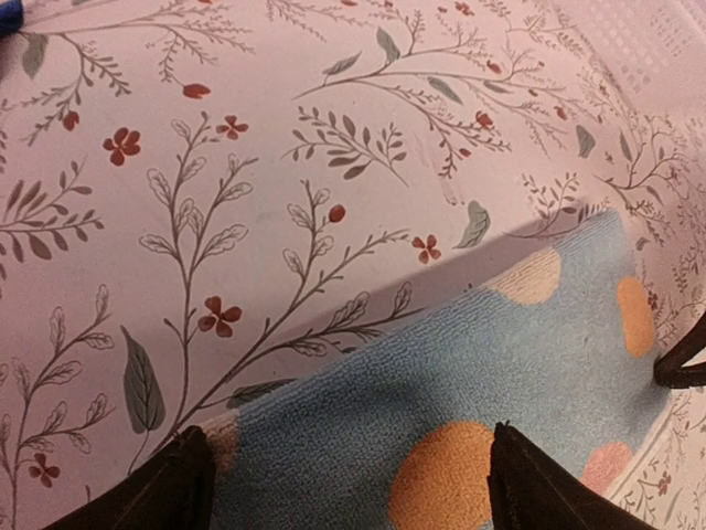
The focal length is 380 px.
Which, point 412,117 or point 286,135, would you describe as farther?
point 412,117

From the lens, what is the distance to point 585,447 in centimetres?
12.7

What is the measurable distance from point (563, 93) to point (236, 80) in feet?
0.716

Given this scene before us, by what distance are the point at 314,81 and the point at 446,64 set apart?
0.082m

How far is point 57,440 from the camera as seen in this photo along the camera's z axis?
0.294ft

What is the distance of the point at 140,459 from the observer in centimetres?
9.7

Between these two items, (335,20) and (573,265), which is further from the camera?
(335,20)

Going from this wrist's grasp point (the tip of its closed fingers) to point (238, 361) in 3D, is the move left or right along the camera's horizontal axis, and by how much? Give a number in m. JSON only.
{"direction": "left", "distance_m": 0.037}

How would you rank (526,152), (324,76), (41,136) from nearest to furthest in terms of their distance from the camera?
(41,136) → (324,76) → (526,152)

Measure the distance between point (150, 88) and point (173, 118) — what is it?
0.022 m

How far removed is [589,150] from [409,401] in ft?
0.684

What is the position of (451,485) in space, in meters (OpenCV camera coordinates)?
(0.034, 0.074, 0.105)

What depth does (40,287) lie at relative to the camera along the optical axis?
0.102 meters

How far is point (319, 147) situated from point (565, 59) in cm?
24.0

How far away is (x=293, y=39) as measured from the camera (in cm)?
16.5

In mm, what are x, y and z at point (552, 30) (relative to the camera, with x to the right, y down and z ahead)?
(177, -200, 255)

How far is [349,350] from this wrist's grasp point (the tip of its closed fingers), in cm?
4.0

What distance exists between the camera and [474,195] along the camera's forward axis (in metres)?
0.164

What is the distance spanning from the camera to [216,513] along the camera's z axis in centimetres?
8.6

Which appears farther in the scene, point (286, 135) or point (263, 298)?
point (286, 135)

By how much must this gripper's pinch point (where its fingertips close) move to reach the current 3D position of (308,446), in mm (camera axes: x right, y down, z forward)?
(-12, 1, 4)

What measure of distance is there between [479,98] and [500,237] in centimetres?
8.4

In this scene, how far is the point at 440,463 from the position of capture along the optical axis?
107mm

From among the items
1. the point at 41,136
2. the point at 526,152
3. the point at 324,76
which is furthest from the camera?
the point at 526,152

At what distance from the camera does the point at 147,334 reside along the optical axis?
0.362ft

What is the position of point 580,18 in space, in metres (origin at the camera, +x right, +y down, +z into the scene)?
(0.221, -0.230, 0.261)

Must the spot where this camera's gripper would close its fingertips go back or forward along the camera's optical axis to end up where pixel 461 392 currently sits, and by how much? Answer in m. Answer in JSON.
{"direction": "forward", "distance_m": 0.021}
